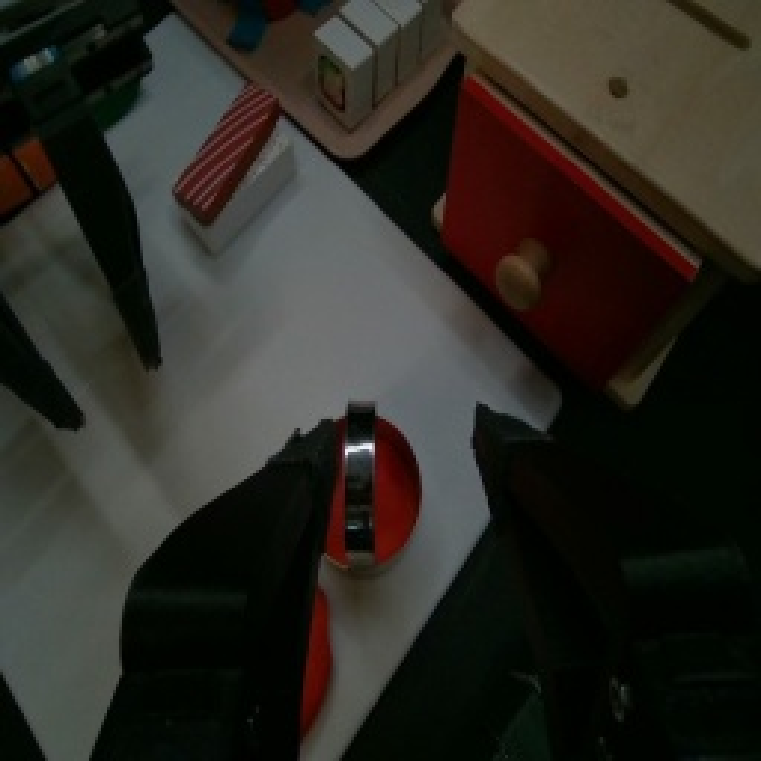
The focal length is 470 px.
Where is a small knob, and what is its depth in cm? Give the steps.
Location: (518, 274)
Opposite edges: (497, 274), (545, 274)
Apparent span = 545 − 497 = 48 px
Real span ≈ 2.2 cm
Distance = focal length × real span / apparent span = 470 × 2.2 / 48 = 21.5 cm
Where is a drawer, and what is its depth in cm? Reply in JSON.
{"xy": [563, 251], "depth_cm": 21.3}
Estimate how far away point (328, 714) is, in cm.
21.1
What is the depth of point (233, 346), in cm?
27.5
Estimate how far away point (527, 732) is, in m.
0.198
